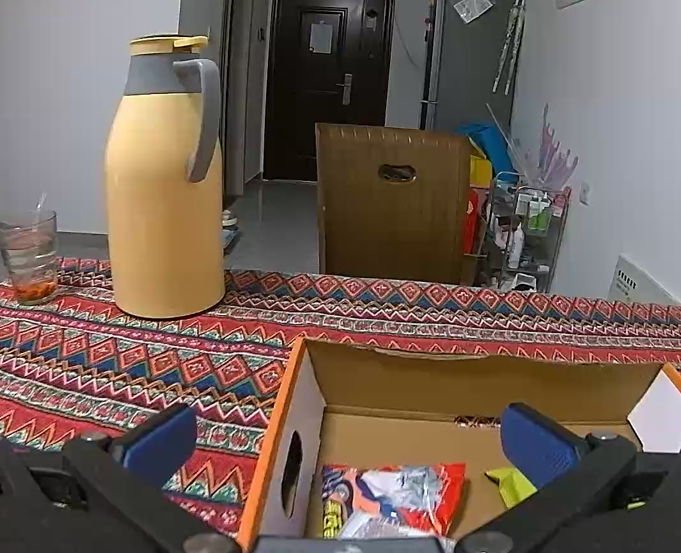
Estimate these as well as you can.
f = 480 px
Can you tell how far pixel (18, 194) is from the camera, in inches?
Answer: 103.8 in or so.
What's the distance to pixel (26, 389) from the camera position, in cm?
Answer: Looks like 36.5 cm.
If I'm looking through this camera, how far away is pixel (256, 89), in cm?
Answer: The depth is 422.6 cm.
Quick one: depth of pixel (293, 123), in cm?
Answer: Depth: 460.6 cm.
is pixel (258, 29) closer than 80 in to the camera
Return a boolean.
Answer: false
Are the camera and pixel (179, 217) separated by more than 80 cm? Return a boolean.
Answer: false
